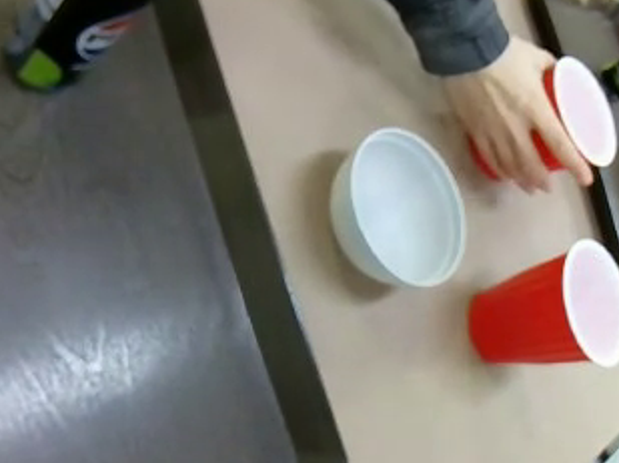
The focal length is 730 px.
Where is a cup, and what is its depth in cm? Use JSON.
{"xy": [561, 311], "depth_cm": 51.0}
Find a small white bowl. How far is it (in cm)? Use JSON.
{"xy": [397, 201], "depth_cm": 55.3}
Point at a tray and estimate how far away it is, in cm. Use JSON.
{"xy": [51, 373], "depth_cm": 36.3}
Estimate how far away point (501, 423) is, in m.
0.615
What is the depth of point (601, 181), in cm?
82.8
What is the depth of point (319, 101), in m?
0.554
